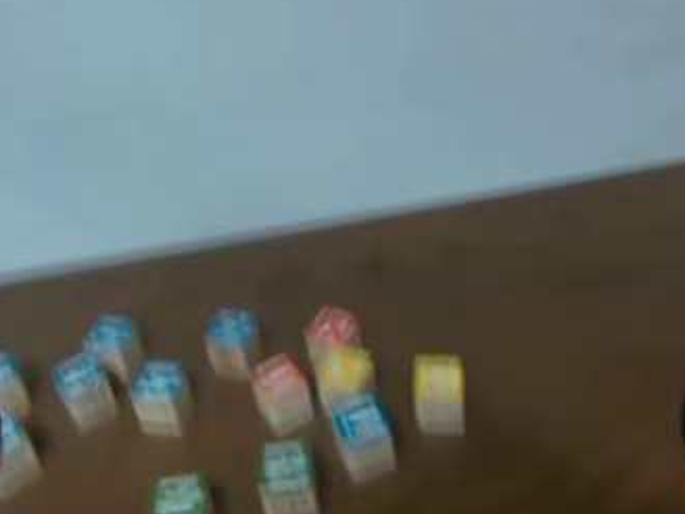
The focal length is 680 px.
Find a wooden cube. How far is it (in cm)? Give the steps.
Pixel: (278, 379)
Opposite edges: (257, 403), (309, 385)
Size in pixels = √((309 − 257)² + (403 − 385)²) = 55 px
True size ≈ 3.6 cm
Distance = focal length × true size ÷ size in pixels = 680 × 3.6 ÷ 55 = 44.5 cm
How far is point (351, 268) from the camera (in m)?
0.606
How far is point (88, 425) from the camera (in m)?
0.478
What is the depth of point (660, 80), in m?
0.654
